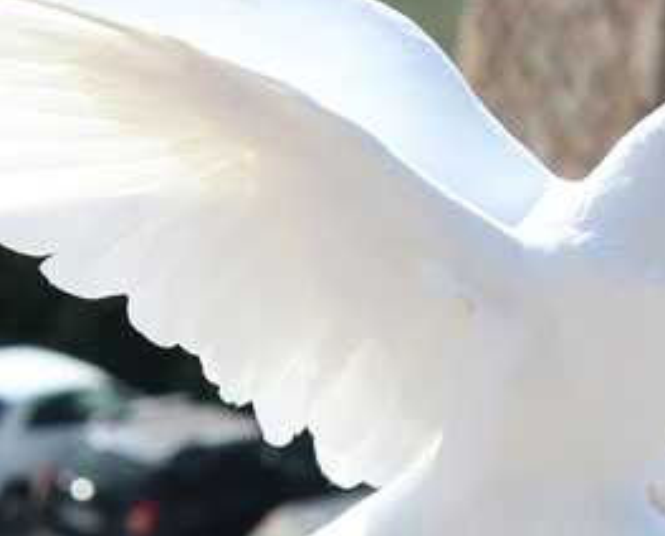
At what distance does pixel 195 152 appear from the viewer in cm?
519

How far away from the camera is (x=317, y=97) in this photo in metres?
5.04

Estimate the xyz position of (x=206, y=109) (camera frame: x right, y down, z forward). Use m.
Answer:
(-0.18, -0.23, 4.98)

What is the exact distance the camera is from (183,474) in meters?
20.3

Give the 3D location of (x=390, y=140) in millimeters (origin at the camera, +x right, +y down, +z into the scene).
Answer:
(90, -197, 5286)

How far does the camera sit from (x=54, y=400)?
2178 centimetres

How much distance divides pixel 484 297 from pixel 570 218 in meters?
0.20

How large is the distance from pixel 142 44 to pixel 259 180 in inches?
12.5

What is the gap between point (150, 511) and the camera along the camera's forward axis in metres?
20.1

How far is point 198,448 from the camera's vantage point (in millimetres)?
20495

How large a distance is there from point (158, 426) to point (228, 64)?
16020 millimetres

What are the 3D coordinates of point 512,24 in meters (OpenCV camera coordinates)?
(0.62, -0.84, 11.90)

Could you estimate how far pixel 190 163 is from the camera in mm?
5213

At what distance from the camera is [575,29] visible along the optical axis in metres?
10.9

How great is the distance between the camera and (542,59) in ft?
37.0
